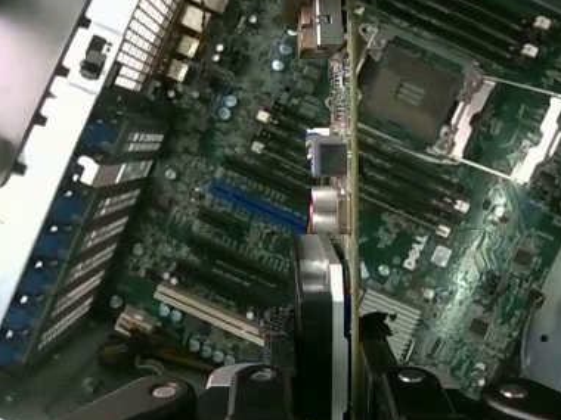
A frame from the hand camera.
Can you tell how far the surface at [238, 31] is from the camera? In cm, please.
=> 39.8 cm
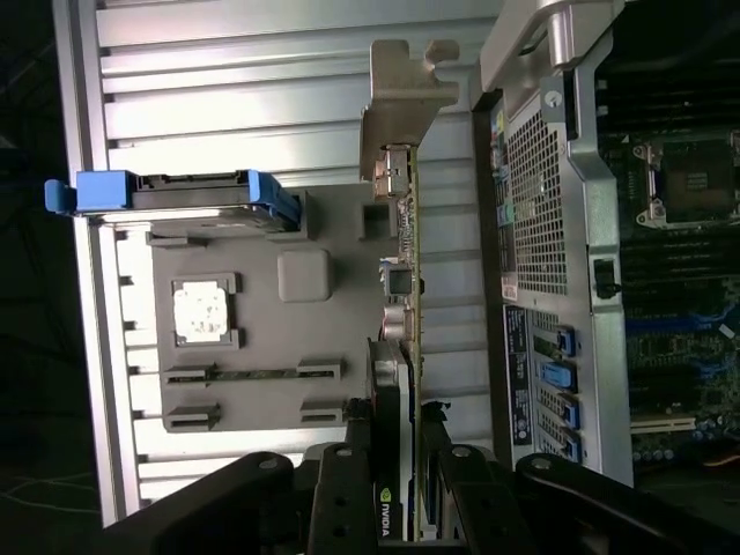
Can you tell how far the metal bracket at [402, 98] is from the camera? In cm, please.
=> 12.3 cm
